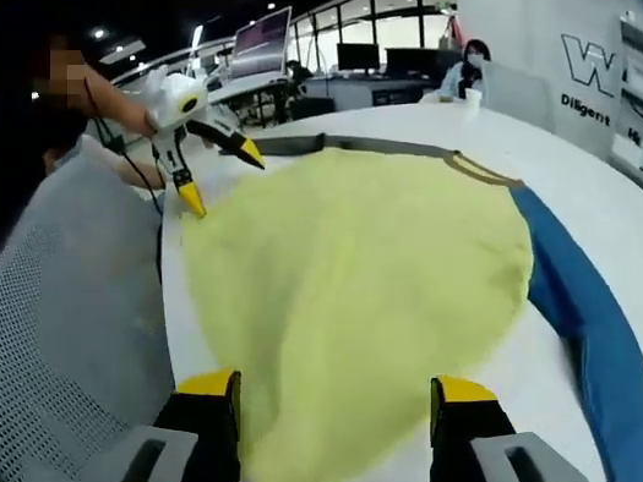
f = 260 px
From the camera, how far is the surface at [248, 290]?
[A] 1.2 in
[B] 4.1 in
[C] 7.6 in
[D] 2.2 in
C
Which one is closer to the lens, the surface at [341, 213] or the surface at [403, 71], in this image?
[A] the surface at [341, 213]
[B] the surface at [403, 71]
A
whats closer to the camera the surface at [359, 297] or the surface at [315, 111]
[A] the surface at [315, 111]
[B] the surface at [359, 297]
B
I want the one farther from the camera, the surface at [114, 267] or the surface at [255, 116].
[A] the surface at [114, 267]
[B] the surface at [255, 116]
B
What is the direct line distance between the surface at [248, 290] and the surface at [341, 213]?
[A] 2.9 in
[B] 4.8 in
B
